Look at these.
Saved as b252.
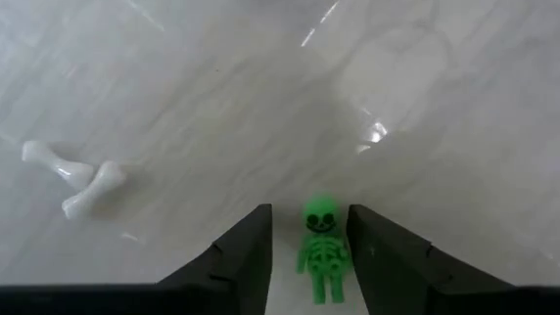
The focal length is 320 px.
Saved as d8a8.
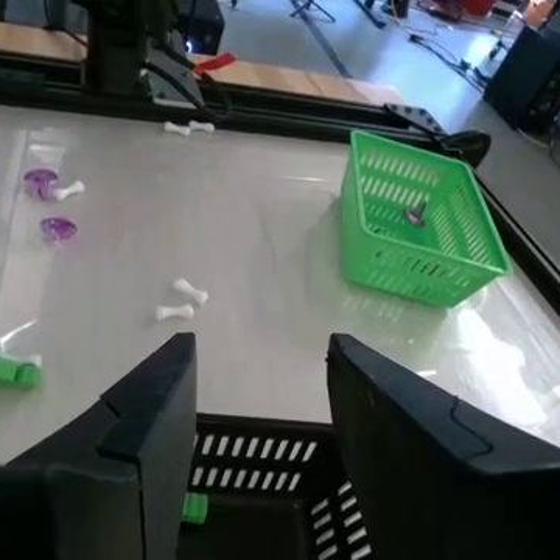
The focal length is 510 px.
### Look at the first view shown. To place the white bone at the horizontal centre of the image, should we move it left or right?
right

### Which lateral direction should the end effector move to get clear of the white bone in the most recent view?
right

